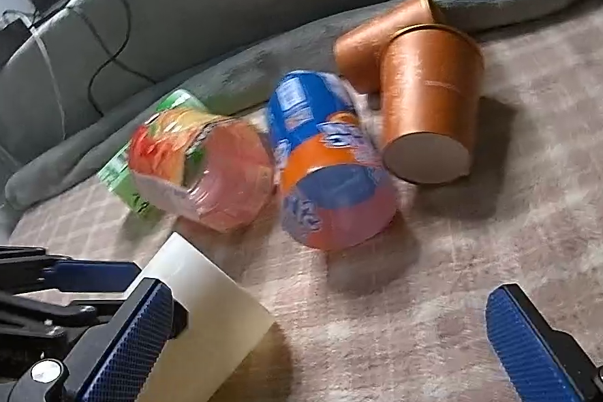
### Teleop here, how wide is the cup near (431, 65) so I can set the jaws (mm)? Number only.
57

